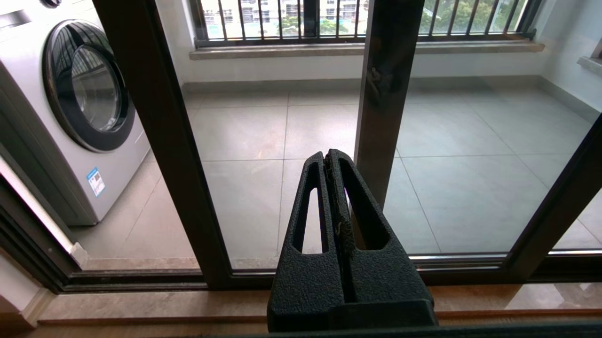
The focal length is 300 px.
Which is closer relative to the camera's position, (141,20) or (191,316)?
(141,20)

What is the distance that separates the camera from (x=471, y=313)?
3.015ft

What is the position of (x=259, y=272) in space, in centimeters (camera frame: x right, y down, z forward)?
(-13.0, 31.8, 94.1)

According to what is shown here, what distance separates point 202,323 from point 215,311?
4.9 cm

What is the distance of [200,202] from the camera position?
71.8cm

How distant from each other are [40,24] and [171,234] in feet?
2.688

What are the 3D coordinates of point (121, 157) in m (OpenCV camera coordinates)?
(-0.806, -0.063, 1.345)

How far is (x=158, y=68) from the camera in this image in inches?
20.41

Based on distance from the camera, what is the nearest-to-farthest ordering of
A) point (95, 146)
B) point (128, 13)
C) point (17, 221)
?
point (128, 13), point (17, 221), point (95, 146)

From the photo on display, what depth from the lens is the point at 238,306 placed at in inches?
37.10

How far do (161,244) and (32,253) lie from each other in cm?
39.5

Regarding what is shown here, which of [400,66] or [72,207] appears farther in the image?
[72,207]

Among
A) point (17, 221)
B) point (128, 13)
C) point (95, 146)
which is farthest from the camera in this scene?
point (95, 146)

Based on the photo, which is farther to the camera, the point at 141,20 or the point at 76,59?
the point at 76,59

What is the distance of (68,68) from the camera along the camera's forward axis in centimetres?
99.3

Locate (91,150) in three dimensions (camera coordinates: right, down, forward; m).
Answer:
(-0.795, -0.077, 1.137)

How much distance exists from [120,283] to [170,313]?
8.35 inches

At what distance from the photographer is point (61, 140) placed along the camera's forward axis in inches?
38.57

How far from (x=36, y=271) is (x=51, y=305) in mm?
140

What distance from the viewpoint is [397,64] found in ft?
1.777

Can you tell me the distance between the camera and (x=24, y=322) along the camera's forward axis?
884 millimetres

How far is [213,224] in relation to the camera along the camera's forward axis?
76.5cm

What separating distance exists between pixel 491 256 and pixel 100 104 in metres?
1.499
